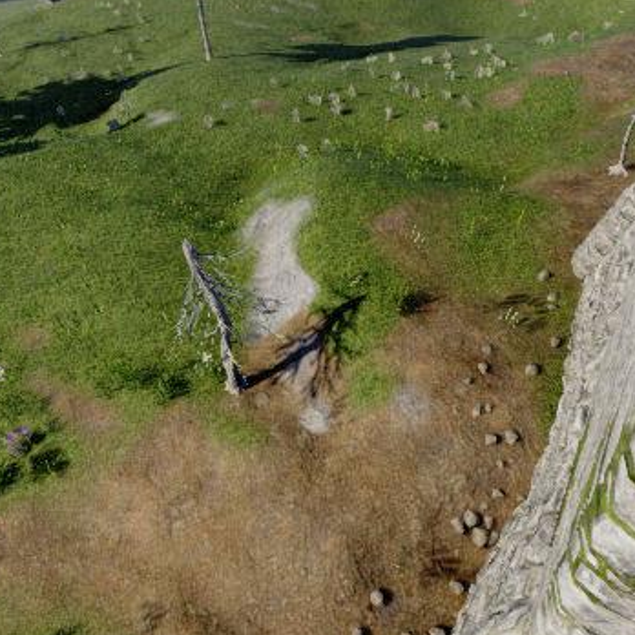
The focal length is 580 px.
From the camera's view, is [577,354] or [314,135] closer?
[577,354]

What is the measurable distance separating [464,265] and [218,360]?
706 cm

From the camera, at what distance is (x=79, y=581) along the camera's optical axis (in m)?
13.0

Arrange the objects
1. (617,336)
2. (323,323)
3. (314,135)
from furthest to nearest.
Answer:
(314,135)
(323,323)
(617,336)

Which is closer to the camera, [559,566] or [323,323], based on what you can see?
[559,566]

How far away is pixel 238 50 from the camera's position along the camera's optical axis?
121 ft

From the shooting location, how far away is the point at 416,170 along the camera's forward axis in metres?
19.2

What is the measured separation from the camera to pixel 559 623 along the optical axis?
633cm

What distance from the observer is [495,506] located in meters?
12.1

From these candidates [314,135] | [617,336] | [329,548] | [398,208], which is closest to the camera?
[617,336]

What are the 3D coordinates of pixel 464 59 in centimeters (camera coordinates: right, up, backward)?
(861, 1519, -3232)

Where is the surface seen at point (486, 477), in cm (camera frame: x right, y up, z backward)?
(343, -313, -1224)

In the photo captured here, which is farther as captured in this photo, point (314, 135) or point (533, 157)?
point (314, 135)

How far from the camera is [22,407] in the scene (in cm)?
1616

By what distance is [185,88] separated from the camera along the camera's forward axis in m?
30.4

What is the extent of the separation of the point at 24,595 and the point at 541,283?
13.7 meters

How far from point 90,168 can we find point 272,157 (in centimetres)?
754

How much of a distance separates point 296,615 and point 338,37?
135 ft

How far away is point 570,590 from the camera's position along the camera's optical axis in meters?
5.84

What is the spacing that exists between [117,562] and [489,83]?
2471 centimetres

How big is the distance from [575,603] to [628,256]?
25.7ft

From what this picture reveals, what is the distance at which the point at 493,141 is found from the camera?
22.8 metres

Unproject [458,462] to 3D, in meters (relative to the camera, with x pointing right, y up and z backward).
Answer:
(2.92, -2.88, -12.40)
